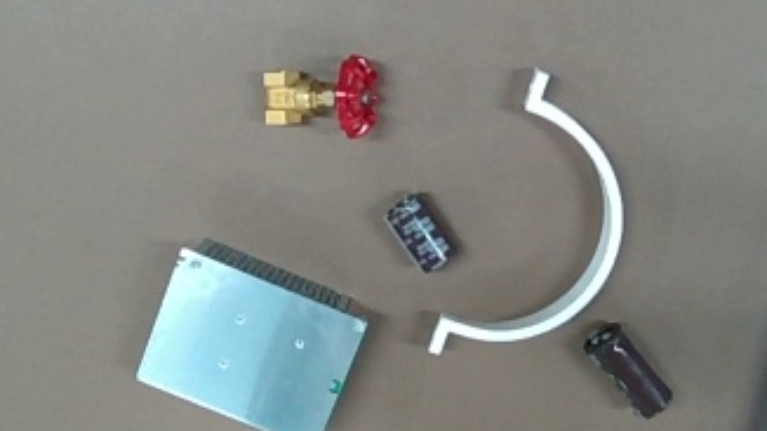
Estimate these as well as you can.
To slide the red-handled valve toward the white curved clip, which way should I push it, right or left, from the camera's view?
1. right
2. left
Answer: 1
Suppose the white curved clip gets packed so it sits right over the red-handled valve. In the photo, does the white curved clip move left or right?
1. right
2. left
Answer: 2
